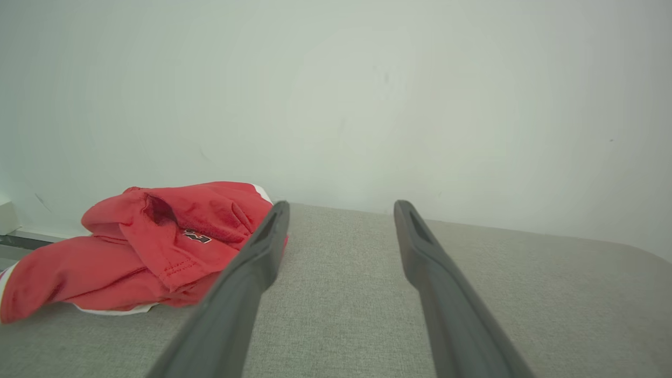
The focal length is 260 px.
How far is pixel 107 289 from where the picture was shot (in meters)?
0.207

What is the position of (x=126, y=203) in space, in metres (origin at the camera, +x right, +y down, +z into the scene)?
(-0.191, 0.014, 0.239)

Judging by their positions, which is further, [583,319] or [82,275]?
[583,319]

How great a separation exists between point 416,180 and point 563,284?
14.11 inches

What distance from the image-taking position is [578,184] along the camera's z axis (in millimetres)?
645

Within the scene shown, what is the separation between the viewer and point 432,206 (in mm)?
670

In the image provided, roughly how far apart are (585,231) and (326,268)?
31.06 inches

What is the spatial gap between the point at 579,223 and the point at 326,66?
77.3 cm

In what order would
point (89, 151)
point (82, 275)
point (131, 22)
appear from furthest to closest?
point (89, 151) → point (131, 22) → point (82, 275)

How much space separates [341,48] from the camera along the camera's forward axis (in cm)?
55.6

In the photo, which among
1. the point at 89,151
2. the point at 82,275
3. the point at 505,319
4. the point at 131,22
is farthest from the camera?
the point at 89,151

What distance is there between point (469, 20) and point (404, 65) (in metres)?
0.153

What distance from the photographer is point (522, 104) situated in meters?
0.586

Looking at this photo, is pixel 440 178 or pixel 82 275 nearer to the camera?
pixel 82 275

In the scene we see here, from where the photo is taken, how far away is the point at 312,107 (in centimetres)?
59.5

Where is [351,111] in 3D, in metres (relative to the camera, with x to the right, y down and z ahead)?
(0.038, -0.172, 0.597)

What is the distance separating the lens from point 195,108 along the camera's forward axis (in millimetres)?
598

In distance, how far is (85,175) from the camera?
0.658 metres

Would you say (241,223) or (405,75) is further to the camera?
(405,75)

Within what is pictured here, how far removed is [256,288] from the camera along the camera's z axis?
0.078 metres

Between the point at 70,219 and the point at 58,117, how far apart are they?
0.916 feet

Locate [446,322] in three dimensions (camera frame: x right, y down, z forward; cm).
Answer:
(2.8, 3.4, 6.3)

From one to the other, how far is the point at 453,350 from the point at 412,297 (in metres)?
0.250
